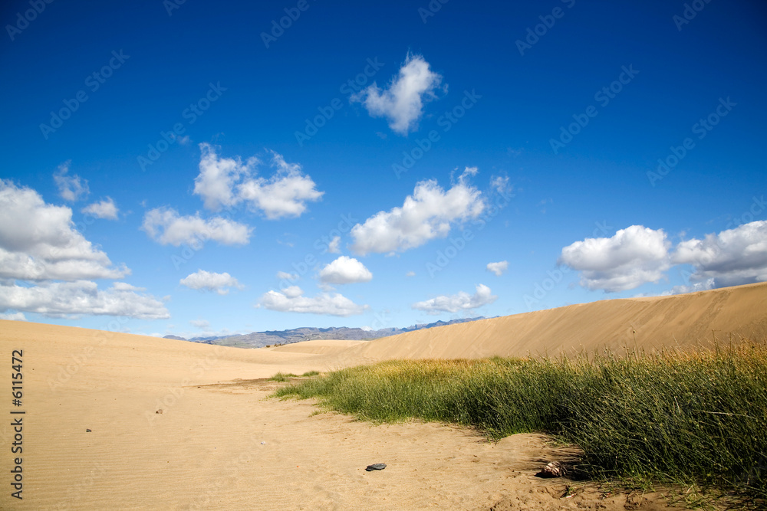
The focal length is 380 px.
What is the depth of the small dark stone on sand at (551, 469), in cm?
407.2
